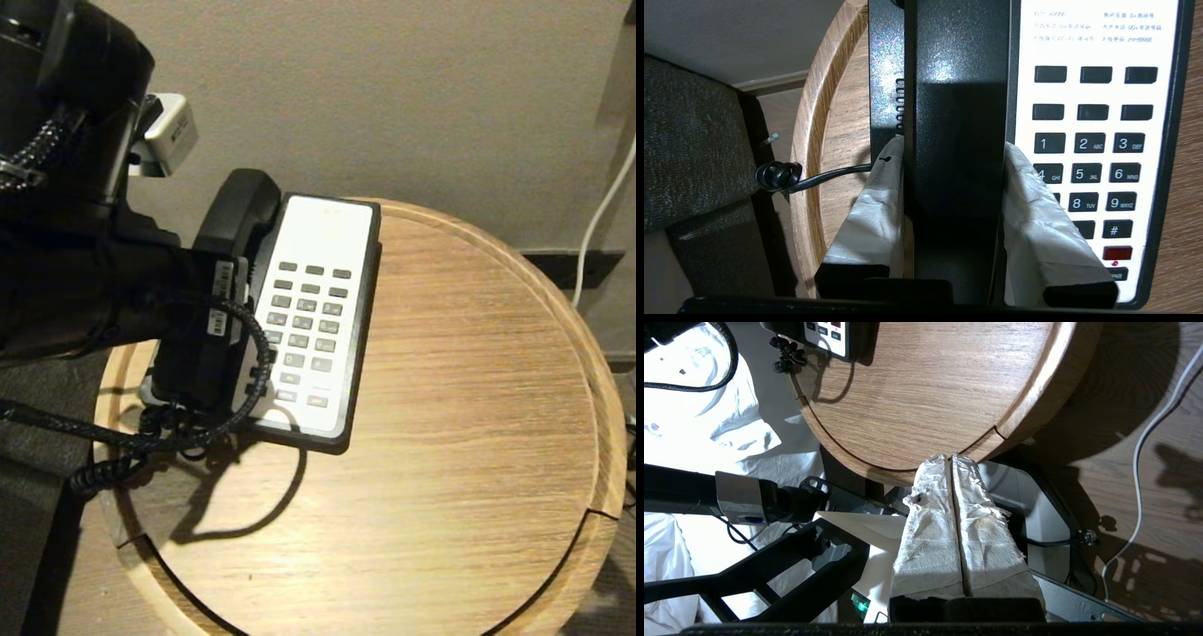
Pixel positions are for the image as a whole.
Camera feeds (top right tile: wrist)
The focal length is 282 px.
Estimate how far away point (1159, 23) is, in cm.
12.9
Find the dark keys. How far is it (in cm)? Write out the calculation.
Position in the image: (1085, 174)
Edge pixels: (1071, 172), (1100, 172)
Size in the image = 1100 - 1071 = 29 px
Physical size ≈ 1.5 cm
Depth = focal length * physical size / size in the image = 282 * 1.5 / 29 = 14.6 cm
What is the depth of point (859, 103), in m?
0.171
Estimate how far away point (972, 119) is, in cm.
10.1
